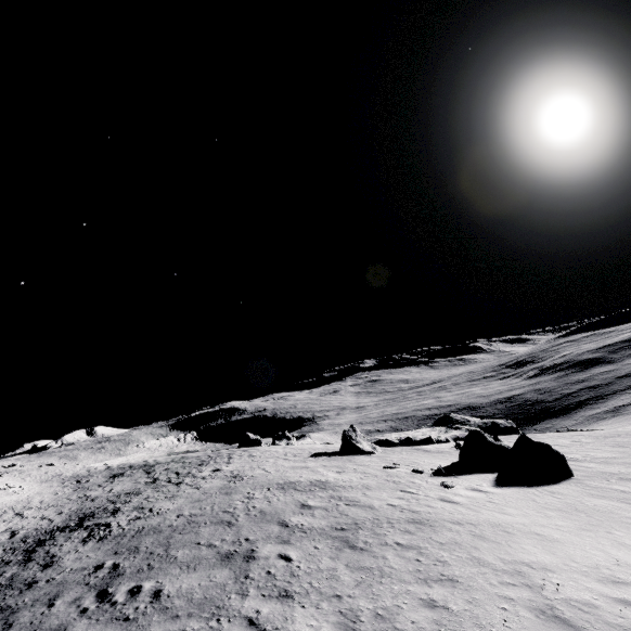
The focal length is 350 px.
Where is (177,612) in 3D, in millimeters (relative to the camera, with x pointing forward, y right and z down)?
(8999, -3556, 7766)

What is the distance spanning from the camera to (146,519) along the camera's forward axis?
18.2 metres

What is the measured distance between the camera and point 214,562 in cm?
1145

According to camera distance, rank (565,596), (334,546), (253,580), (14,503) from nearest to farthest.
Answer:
(565,596) → (253,580) → (334,546) → (14,503)

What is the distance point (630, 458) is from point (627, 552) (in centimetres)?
2108

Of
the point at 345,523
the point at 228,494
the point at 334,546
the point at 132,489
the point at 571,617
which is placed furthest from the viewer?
the point at 132,489

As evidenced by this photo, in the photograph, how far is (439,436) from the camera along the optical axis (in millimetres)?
40192

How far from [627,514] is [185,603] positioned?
1625 centimetres

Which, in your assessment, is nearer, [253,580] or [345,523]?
[253,580]

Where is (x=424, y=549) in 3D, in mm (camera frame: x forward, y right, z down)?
(10187, 3293, 7112)

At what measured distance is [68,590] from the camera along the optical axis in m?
11.8

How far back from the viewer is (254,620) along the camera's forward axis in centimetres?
801

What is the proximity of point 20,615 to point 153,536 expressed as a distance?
16.4 ft

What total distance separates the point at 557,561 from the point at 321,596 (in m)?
6.50

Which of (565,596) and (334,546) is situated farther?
(334,546)

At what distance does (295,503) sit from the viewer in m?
16.1

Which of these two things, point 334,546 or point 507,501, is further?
point 507,501

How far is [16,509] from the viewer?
2952cm

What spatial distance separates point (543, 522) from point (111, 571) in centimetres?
1575

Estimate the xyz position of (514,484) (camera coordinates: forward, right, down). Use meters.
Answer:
(18.32, 10.85, 9.34)

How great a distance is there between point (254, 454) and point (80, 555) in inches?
790

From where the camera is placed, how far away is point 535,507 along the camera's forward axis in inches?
553

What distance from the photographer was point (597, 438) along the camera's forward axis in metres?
34.3
